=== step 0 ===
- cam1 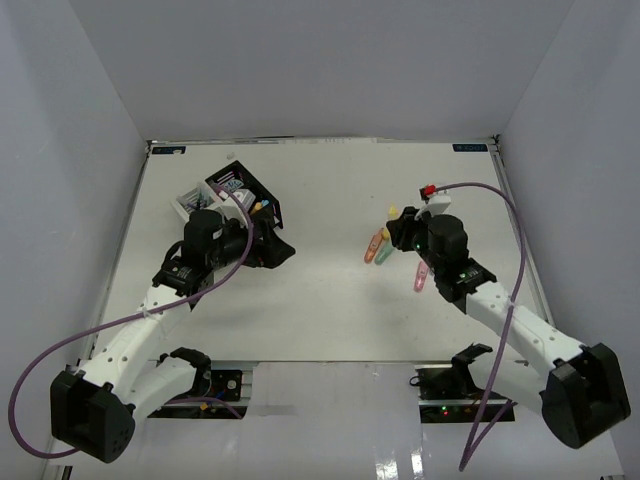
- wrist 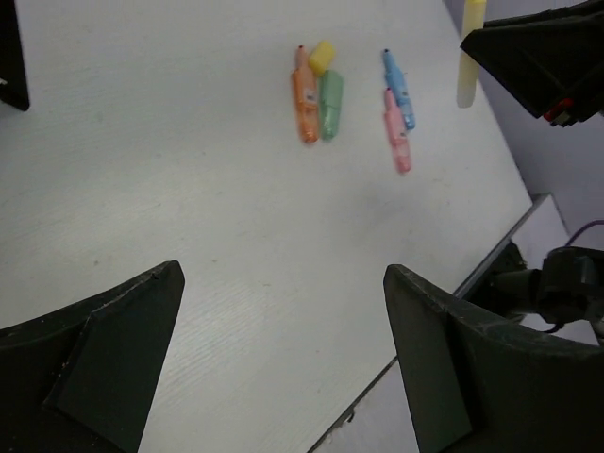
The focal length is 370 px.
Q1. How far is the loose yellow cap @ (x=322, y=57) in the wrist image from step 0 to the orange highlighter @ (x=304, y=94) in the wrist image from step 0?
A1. about 60 mm

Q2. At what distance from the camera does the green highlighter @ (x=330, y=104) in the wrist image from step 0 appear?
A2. about 426 mm

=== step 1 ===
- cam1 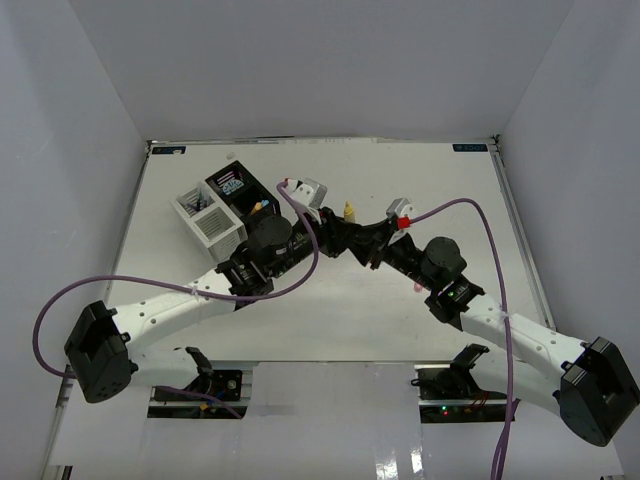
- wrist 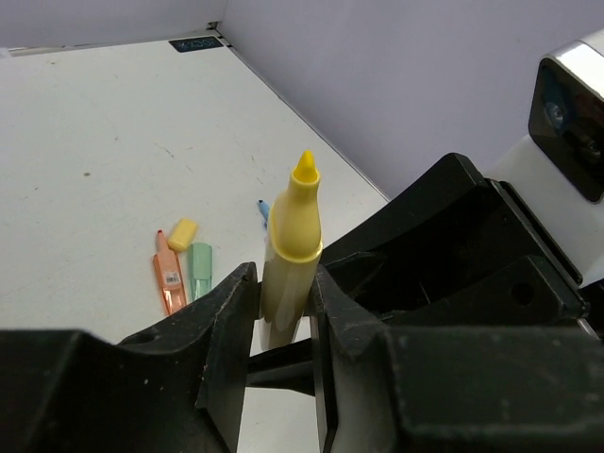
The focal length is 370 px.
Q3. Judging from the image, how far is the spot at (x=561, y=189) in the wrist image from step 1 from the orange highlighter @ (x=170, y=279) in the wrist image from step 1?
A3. about 364 mm

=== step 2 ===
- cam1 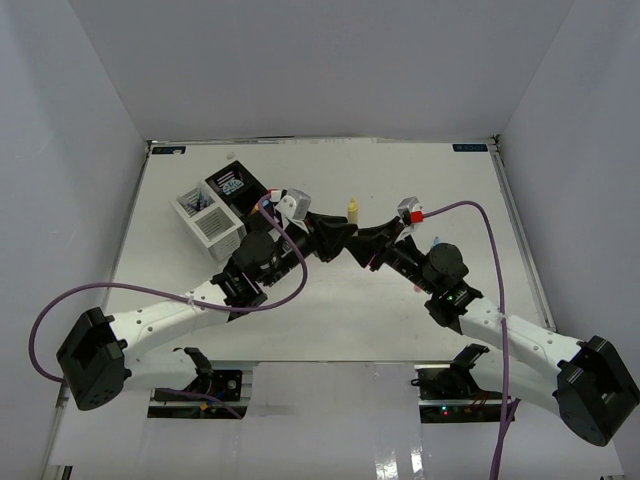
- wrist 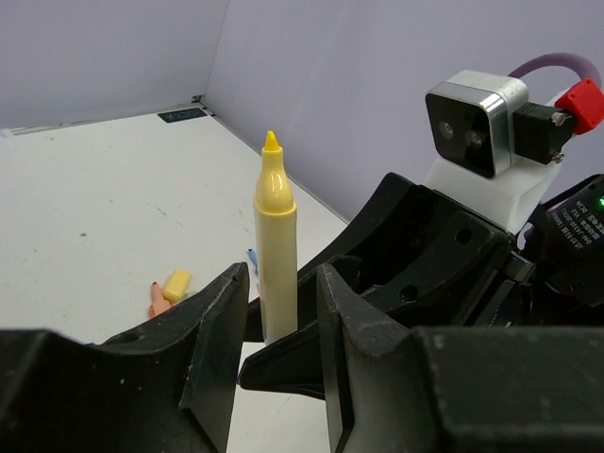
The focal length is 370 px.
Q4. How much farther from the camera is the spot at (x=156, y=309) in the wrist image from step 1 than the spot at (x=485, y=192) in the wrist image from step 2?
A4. 217 mm

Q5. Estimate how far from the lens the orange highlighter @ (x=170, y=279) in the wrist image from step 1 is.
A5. about 404 mm

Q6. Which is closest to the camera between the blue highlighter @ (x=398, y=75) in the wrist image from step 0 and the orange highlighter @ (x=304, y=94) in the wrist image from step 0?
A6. the orange highlighter

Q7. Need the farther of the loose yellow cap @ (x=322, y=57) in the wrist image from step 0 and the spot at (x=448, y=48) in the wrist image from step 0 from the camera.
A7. the spot at (x=448, y=48) in the wrist image from step 0

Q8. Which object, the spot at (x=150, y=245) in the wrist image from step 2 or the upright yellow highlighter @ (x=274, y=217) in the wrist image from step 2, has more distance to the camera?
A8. the spot at (x=150, y=245) in the wrist image from step 2

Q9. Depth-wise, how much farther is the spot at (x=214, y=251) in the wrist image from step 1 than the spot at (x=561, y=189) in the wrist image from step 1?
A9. about 327 mm

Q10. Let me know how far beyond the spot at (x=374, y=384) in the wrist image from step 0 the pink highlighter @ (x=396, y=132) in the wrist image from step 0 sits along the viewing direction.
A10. about 75 mm

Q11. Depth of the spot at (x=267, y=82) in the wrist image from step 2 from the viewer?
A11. about 756 mm

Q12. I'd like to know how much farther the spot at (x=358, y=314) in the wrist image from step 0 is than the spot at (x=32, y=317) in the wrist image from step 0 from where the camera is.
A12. about 154 mm

